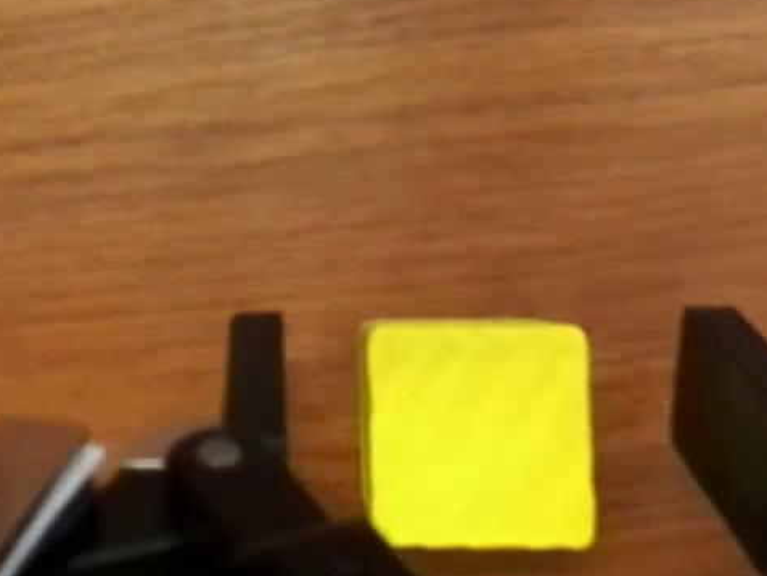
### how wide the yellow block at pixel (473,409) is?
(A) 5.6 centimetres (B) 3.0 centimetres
B

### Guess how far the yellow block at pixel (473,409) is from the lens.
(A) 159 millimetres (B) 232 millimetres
A

